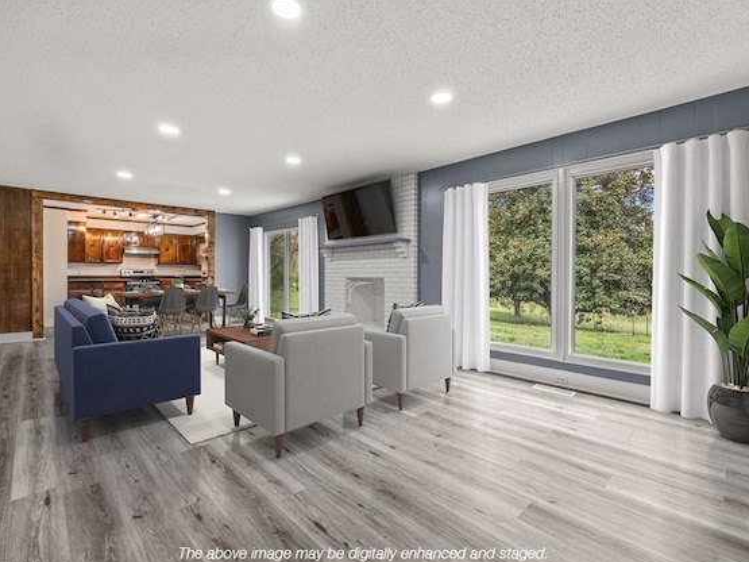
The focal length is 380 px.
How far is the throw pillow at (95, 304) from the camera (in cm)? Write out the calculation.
Edges: (81, 296), (106, 308)
Actual size ≈ 33.8 cm
Size in the image = √((106 - 81)² + (308 - 296)²) = 28 px
Distance from the camera = focal length · actual size / size in the image = 380 · 33.8 / 28 = 458.7 cm
